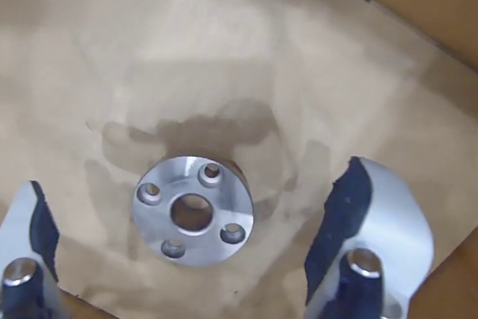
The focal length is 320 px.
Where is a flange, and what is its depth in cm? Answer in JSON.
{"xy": [191, 206], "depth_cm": 14.7}
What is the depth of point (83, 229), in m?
0.180
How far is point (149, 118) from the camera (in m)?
0.153
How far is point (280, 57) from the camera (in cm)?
13.6
